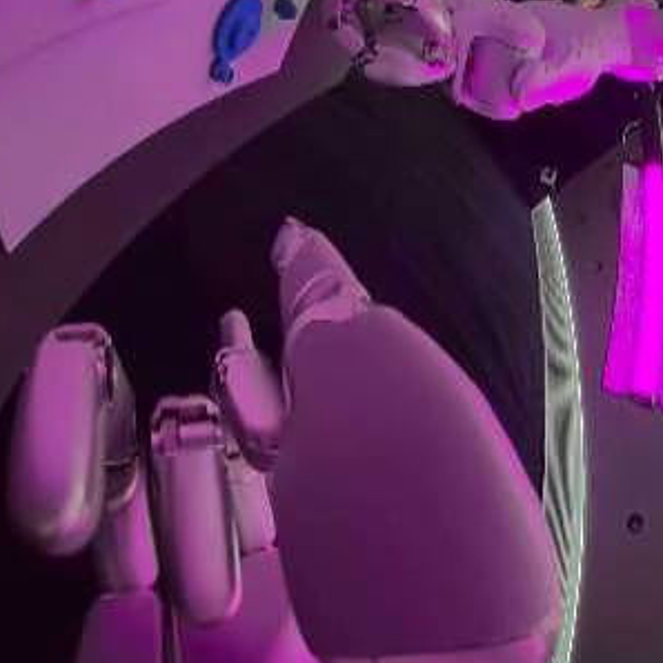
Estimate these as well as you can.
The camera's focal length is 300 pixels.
Query: Which sits in front relative to the camera, the spot at pixel (572, 225) or the spot at pixel (87, 221)? Tell me briefly.
Result: The spot at pixel (87, 221), I think.
Query: How much further from the lens than the spot at pixel (145, 147) is the spot at pixel (510, 270)? Tell me briefly.
Result: About 145 cm.
Query: Relative to the spot at pixel (543, 343), how far back does the spot at pixel (559, 230) sit? Tell me briefly.
Result: 47 cm more distance.
Query: Give me the range from the camera to the spot at pixel (526, 274). Tell me briefly.
Result: Maybe 185 cm.
Query: Between the spot at pixel (87, 221) and the spot at pixel (145, 147), what's the distance? Tell me briefly.
Result: Looks like 8 cm.
